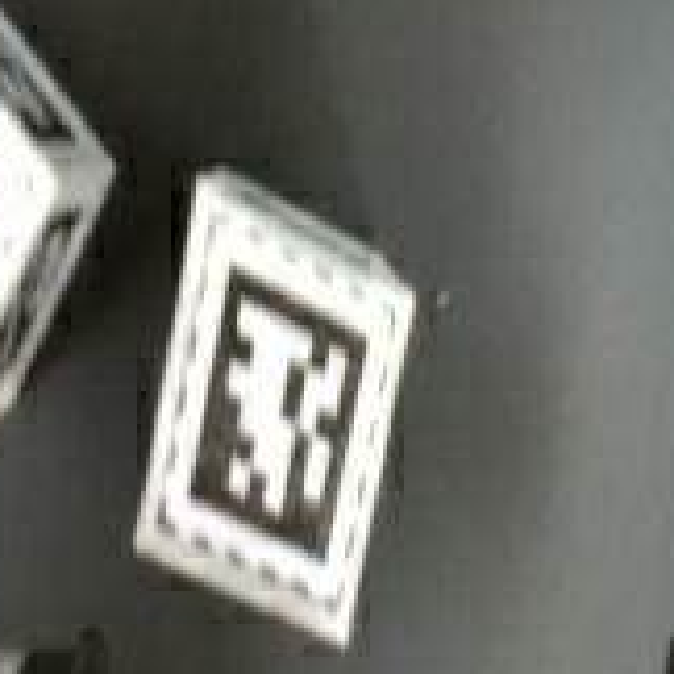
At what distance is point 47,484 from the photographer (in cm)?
12.0

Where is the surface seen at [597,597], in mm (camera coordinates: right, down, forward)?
(52, 30, 132)

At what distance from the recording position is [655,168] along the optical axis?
0.12 meters

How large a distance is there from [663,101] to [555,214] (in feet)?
0.08

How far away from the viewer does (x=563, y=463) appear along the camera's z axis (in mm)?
129

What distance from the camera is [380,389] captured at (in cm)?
9.3

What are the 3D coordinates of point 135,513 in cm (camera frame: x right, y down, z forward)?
(-3.7, 1.8, 12.2)

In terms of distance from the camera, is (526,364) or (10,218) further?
(526,364)

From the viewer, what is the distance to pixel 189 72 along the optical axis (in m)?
0.12

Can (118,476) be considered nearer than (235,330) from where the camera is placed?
No

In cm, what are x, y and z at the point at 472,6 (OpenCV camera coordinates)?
(2.4, -3.4, 11.9)

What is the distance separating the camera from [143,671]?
125 millimetres

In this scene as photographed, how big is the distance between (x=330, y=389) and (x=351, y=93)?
39 millimetres

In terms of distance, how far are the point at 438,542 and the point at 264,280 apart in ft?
0.18

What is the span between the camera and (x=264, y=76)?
117mm

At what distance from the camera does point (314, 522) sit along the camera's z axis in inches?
3.68

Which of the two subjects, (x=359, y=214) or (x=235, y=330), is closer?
(x=235, y=330)

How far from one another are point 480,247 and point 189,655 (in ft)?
0.23

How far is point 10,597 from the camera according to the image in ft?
0.40

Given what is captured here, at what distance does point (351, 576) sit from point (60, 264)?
0.183ft

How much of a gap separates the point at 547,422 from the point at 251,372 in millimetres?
65
